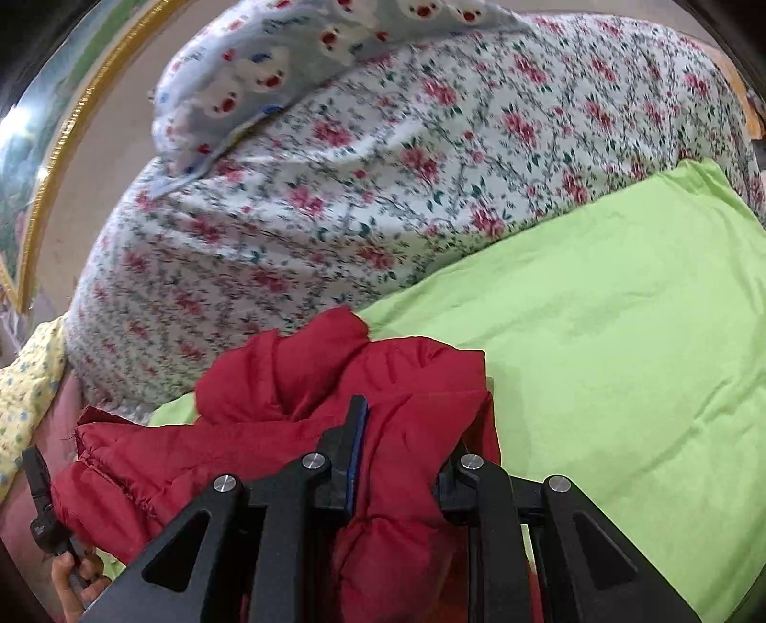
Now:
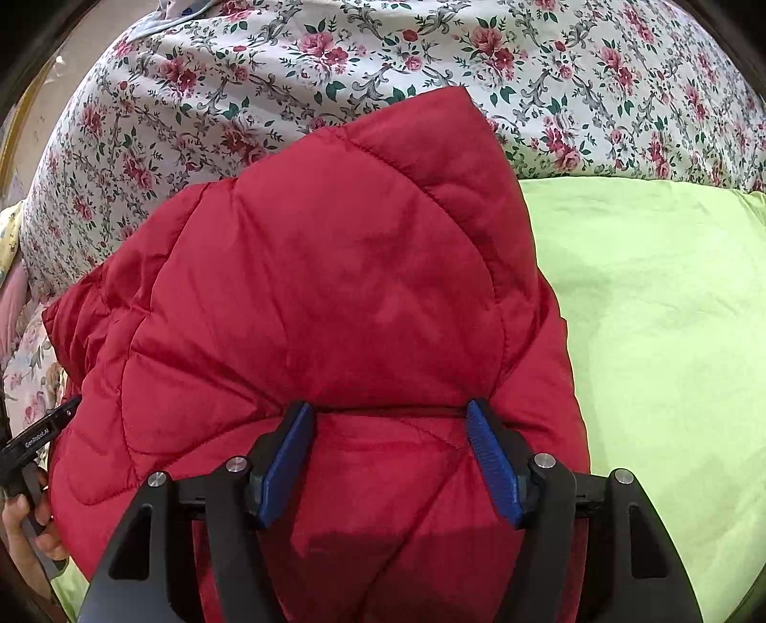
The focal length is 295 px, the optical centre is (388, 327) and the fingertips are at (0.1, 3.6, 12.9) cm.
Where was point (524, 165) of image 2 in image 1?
[464, 246]
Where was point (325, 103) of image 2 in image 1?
[318, 244]
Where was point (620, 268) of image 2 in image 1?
[538, 302]
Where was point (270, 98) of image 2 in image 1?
[279, 243]
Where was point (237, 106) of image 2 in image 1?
[258, 253]
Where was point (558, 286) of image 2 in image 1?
[491, 333]
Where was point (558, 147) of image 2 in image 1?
[485, 224]
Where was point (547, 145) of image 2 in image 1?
[476, 226]
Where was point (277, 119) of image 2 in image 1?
[289, 259]
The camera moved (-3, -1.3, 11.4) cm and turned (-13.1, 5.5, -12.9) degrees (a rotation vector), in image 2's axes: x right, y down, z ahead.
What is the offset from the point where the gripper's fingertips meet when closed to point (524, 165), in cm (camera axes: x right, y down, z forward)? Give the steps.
Match in image 1: (464, 246)
Lens distortion: too large to triangulate
Estimated depth ≈ 21.7 cm
Right of the camera ≈ 12.4 cm
Down from the camera ≈ -14.7 cm
Offset = (right, down, depth) - fingertips = (12.4, -14.7, 21.7) - (0.1, 3.6, 12.9) = (12.3, -18.3, 8.8) cm
Between the fingers? no
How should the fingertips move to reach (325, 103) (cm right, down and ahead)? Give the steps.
Match in image 1: (318, 244)
Lens distortion: too large to triangulate
Estimated depth ≈ 18.5 cm
Right of the camera ≈ -5.1 cm
Down from the camera ≈ -18.3 cm
Offset = (right, down, depth) - fingertips = (-5.1, -18.3, 18.5) - (0.1, 3.6, 12.9) = (-5.2, -21.9, 5.6) cm
Between the fingers? no
